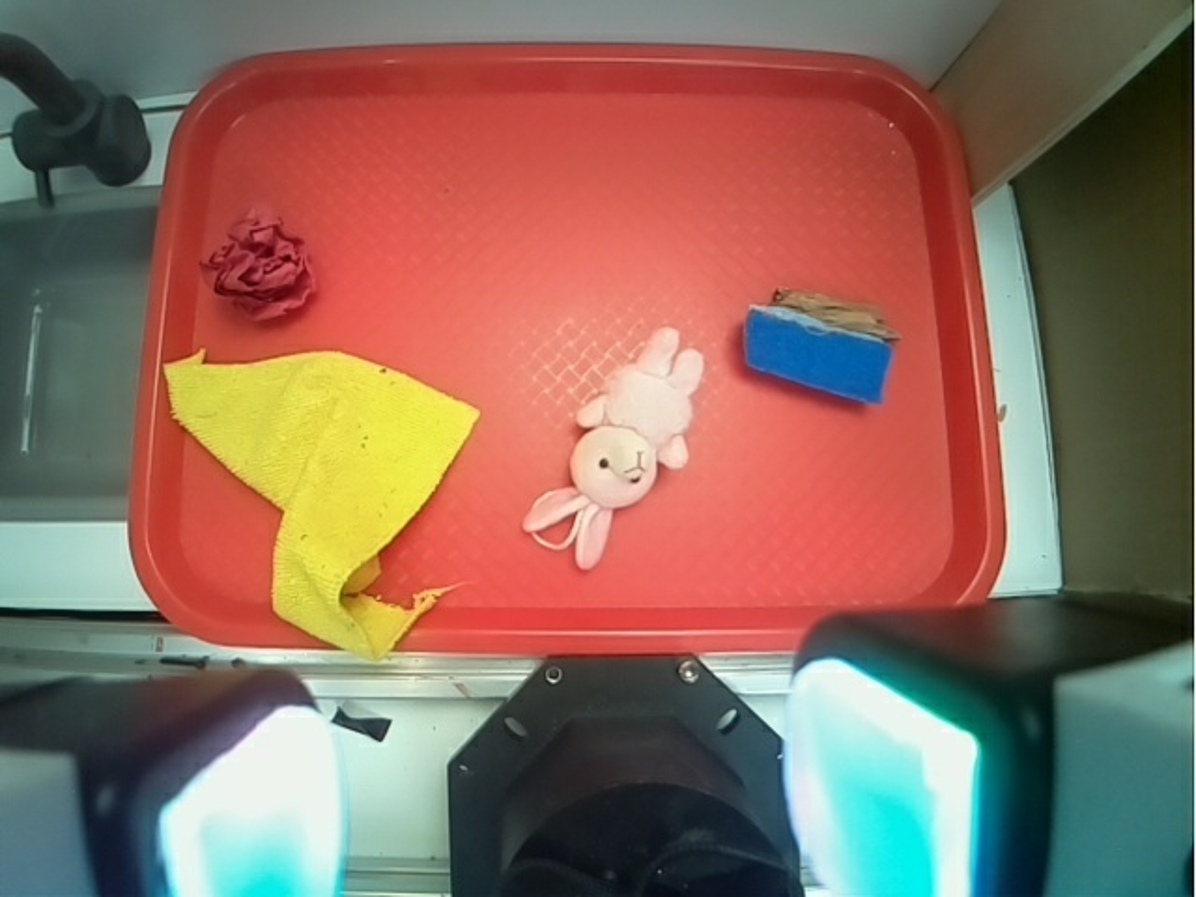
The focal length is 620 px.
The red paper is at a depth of twenty-eight centimetres.
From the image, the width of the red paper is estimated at five centimetres.
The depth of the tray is twenty-eight centimetres.
